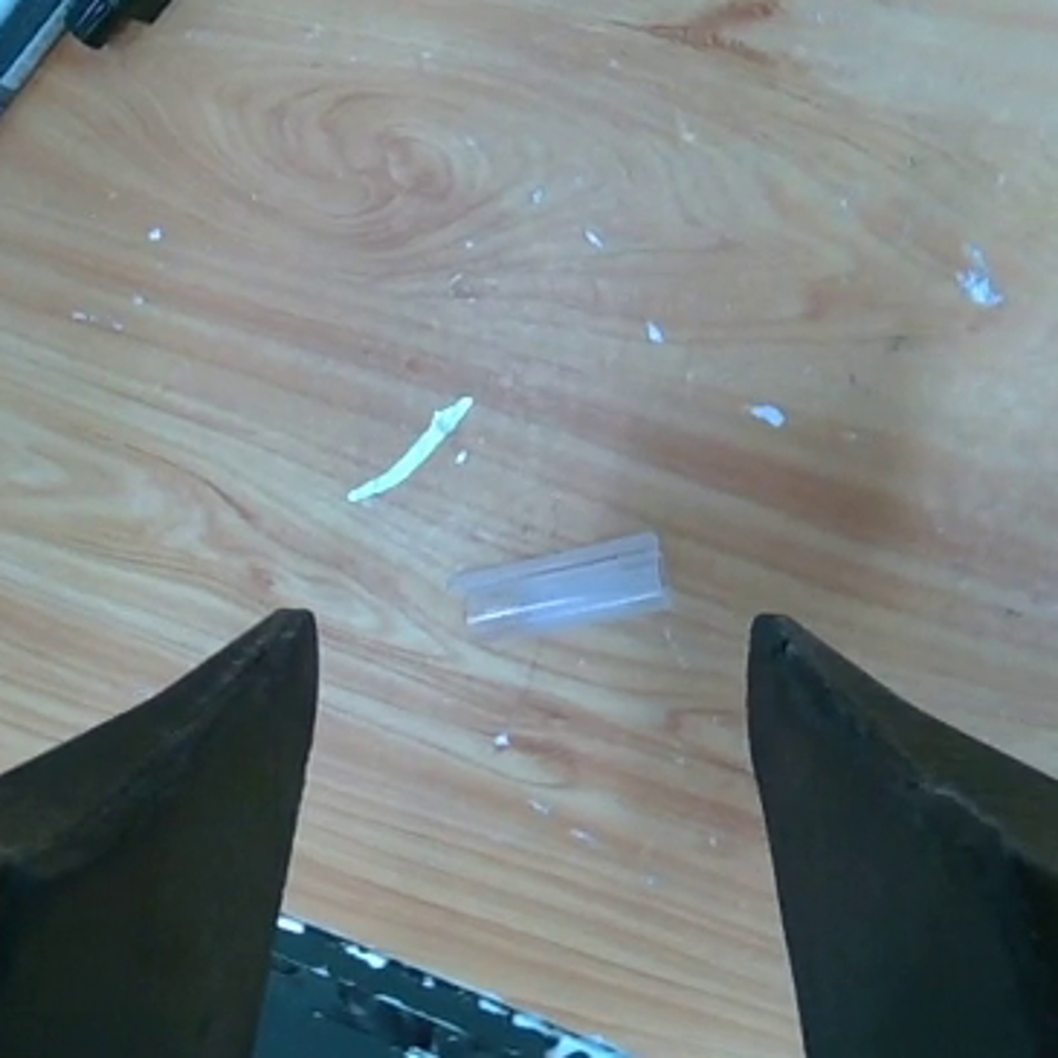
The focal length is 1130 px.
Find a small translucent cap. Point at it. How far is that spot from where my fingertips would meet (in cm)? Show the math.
Where the fingertips would meet: pixel (490, 642), depth ≈ 14.9 cm
Small translucent cap: pixel (610, 581), depth ≈ 21.5 cm
Forward = object depth − fingertip depth = 21.5 − 14.9 = 6.6 cm
Right of the fingertips ≈ 2.0 cm
Down from the fingertips ≈ -0.3 cm
Total distance = √(forward² + right² + down²) = √(6.6² + 2.0² + (-0.3)²) = 6.9 cm
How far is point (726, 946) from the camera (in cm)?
22.6
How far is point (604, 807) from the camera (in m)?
0.229
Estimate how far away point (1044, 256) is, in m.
0.194
